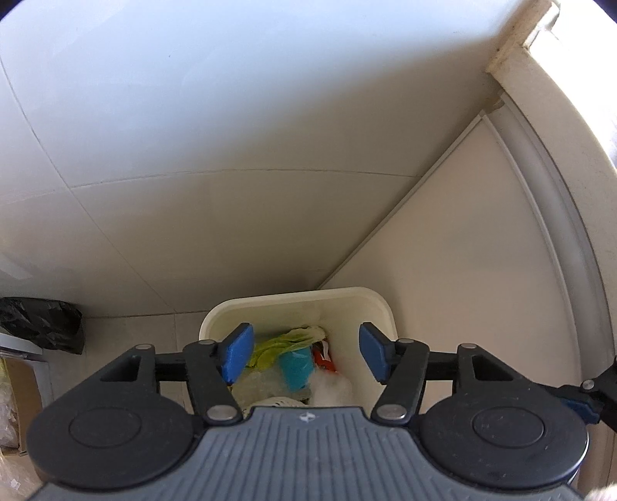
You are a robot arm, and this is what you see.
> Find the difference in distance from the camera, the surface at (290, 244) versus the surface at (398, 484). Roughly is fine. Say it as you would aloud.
thirty centimetres
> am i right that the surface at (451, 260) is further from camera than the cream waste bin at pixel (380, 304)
no
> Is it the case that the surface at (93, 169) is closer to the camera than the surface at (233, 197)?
yes
